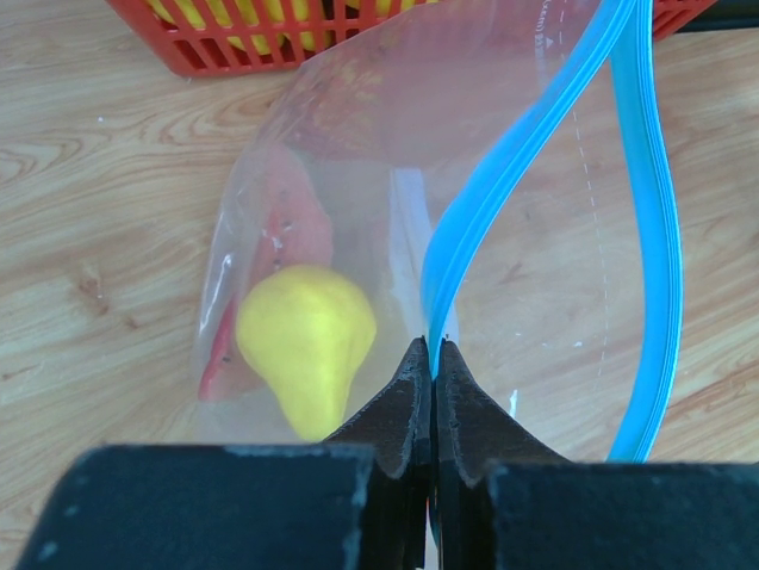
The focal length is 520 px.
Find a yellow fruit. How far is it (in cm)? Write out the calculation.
Location: (305, 328)
Edges: (269, 277), (348, 390)
Span in the image = sqrt((348 - 269)^2 + (390 - 277)^2) = 138 px
True span: about 7.3 cm
Distance = focal length * true span / span in the image = 520 * 7.3 / 138 = 27.5 cm
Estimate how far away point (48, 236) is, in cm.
32.7
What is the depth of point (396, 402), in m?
0.099
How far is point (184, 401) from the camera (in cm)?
32.9
